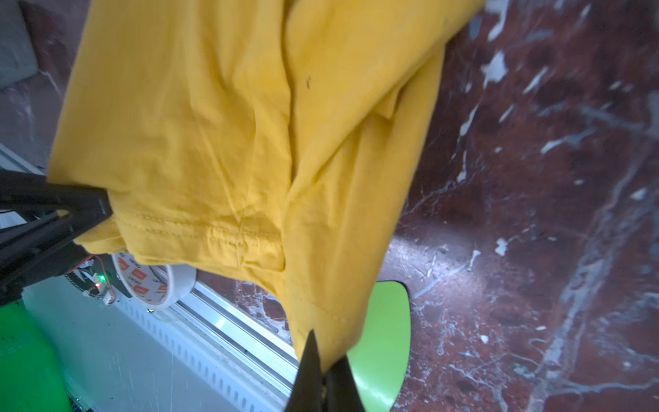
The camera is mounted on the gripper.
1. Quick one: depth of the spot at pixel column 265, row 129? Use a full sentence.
Judging by eye, the spot at pixel column 265, row 129 is 5.6 inches from the camera.
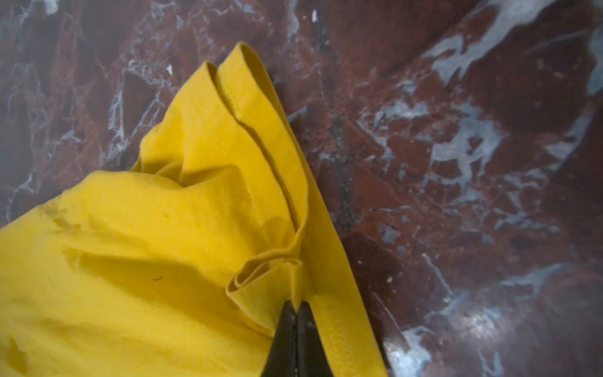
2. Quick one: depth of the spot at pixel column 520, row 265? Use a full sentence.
Judging by eye, the spot at pixel column 520, row 265 is 3.3 inches from the camera.
